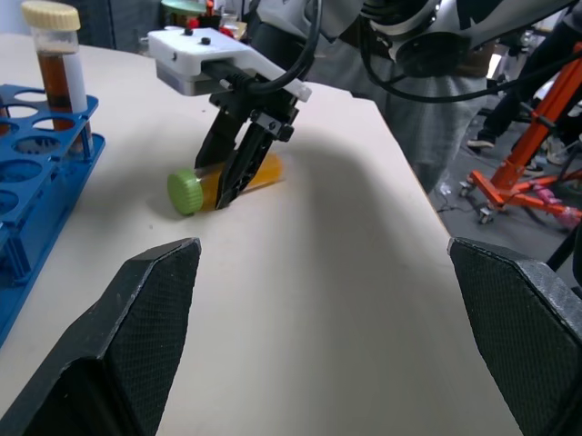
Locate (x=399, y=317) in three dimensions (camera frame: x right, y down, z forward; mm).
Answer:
(69, 63, 226)

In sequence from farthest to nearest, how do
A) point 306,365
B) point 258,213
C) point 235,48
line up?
1. point 258,213
2. point 235,48
3. point 306,365

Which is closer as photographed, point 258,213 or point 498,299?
point 498,299

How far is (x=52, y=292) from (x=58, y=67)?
173 millimetres

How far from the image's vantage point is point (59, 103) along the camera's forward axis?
279 millimetres

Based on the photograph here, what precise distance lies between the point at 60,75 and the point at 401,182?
0.325 metres

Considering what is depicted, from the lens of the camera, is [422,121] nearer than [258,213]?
No

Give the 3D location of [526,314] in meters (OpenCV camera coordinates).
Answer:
(0.046, 0.019, 0.068)

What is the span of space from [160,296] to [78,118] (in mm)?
266

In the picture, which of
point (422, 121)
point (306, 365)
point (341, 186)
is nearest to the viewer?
point (306, 365)

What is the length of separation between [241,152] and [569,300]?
0.231 meters

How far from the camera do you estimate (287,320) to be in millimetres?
211

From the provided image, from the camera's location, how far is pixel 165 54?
0.220 meters

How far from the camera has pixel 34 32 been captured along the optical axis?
248mm

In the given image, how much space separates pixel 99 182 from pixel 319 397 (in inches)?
9.42

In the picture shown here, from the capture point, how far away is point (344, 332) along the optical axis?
210 mm

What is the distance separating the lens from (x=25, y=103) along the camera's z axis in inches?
11.05

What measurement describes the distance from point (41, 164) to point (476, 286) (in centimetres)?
24.8

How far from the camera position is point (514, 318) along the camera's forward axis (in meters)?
0.072

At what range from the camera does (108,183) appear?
29.2cm

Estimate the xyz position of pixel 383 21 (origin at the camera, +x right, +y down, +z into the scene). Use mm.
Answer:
(80, -174, 308)

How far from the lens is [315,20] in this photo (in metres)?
0.226
